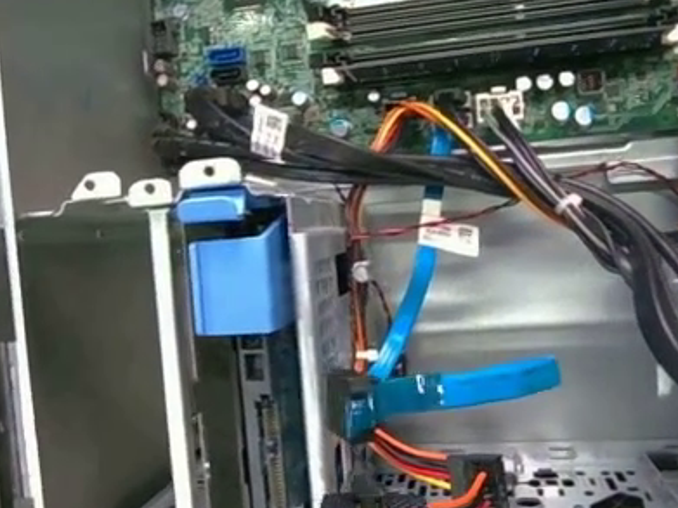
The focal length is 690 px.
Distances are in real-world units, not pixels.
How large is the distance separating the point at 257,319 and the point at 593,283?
195 millimetres

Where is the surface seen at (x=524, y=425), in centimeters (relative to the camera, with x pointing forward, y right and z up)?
(33.1, 8.9, -8.3)

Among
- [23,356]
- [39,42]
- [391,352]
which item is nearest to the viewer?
[23,356]

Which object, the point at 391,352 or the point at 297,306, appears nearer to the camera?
the point at 297,306

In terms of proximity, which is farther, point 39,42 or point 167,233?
point 39,42

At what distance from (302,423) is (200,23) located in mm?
215

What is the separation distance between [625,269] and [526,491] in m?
0.115

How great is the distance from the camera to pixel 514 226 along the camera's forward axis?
0.327 metres

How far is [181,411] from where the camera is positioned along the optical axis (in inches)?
7.67

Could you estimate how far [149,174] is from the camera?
0.317 metres

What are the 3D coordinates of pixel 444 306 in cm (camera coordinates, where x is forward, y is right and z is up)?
(33.5, 5.1, -2.5)

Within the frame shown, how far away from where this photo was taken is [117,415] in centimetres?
27.3

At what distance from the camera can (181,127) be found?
33.4 cm

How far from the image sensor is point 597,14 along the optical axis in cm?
29.5

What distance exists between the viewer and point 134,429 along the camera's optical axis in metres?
0.287

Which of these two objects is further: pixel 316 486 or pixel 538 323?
pixel 538 323

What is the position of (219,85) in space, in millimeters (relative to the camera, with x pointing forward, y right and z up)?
(328, -57, 80)

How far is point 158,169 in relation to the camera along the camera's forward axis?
1.072 ft

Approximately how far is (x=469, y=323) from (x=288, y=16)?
0.169m

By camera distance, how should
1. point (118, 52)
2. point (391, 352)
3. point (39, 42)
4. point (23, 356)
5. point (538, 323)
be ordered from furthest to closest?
point (538, 323) → point (118, 52) → point (391, 352) → point (39, 42) → point (23, 356)

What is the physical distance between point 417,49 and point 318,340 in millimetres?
160

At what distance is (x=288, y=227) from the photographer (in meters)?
0.200

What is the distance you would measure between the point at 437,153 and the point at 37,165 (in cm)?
14.8
